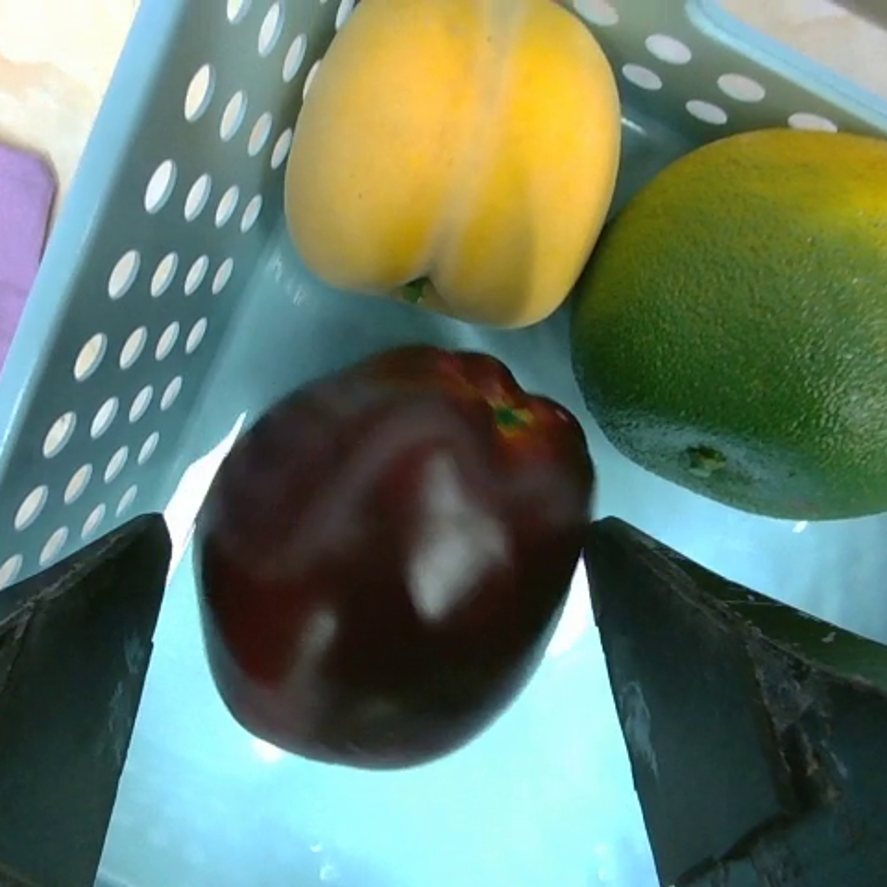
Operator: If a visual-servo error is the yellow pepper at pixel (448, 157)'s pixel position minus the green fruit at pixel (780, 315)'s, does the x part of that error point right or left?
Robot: left
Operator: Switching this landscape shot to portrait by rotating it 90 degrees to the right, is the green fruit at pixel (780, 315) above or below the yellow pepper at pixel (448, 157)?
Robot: below
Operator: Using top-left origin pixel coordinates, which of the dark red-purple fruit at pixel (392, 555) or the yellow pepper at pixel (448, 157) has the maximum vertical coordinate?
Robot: the dark red-purple fruit
